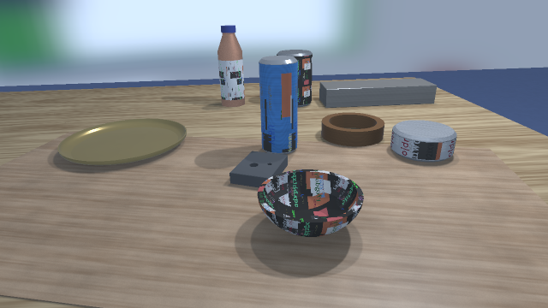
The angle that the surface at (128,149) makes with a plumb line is 90°.
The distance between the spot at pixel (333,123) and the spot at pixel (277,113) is 153 millimetres.
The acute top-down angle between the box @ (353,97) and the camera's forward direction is 86°.
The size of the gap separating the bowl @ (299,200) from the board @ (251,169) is 37 millimetres.
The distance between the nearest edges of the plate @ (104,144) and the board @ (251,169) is 119 millimetres.
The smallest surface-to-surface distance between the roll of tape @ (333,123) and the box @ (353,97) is 119 millimetres.
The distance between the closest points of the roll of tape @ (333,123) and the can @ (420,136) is 19 millimetres.
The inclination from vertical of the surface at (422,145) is 1°.
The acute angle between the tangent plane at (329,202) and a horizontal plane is 42°.
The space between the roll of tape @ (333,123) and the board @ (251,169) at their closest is 105 millimetres.
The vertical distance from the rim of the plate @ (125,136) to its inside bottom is 12 millimetres.
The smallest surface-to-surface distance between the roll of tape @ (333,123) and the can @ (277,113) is 54 millimetres.
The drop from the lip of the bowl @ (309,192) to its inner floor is 32 millimetres.
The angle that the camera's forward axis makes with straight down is 67°.
